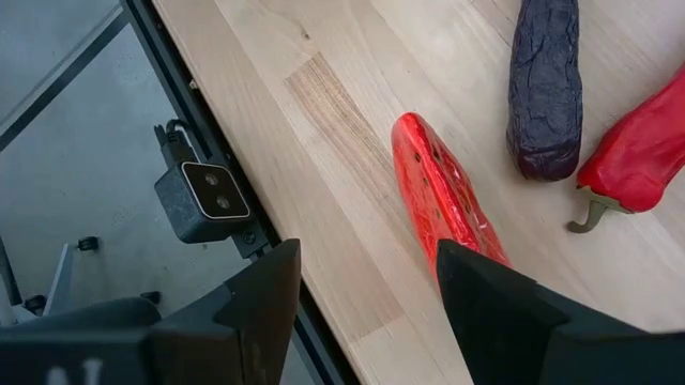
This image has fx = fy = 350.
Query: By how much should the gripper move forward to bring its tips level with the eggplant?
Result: The forward distance from the fingertips along the tool axis to the eggplant is 8.2 centimetres.
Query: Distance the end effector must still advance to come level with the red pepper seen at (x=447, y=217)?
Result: The gripper's remaining advance to be level with the red pepper seen at (x=447, y=217) is 4.5 centimetres.
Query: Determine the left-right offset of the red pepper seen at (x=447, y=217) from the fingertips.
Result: The lateral offset of the red pepper seen at (x=447, y=217) from the gripper fingertips is 3.6 centimetres to the right.
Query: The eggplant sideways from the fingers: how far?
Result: With respect to the gripper tips, the lateral displacement of the eggplant is 9.0 centimetres to the right.
